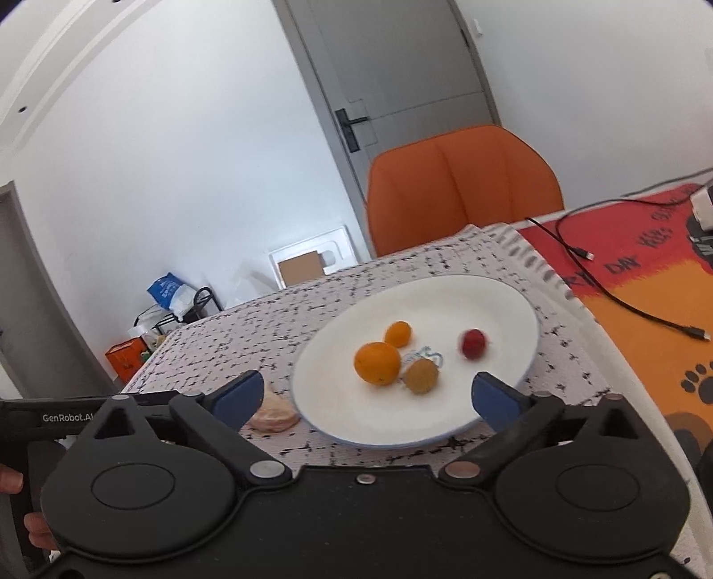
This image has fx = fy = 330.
Input: how far the surface at <484, 282> from the white plate at <513, 303>
Output: 0.045 m
Input: what is distance of the white plate at <513, 303> to the camera
Output: 0.262 m
Input: What distance separates the surface at <470, 100> from the camera?
Output: 1.442 m
Input: Between the surface at <191, 39> and the little red fruit at <473, 343>, which is nearer the lens?
Output: the little red fruit at <473, 343>
Input: How far into the scene is the brown fruit at <421, 375>, counting from the camera?
Output: 0.245 m
Input: Find which of the surface at <334, 374> and the surface at <554, 97> lies farther from the camera.
Output: the surface at <554, 97>
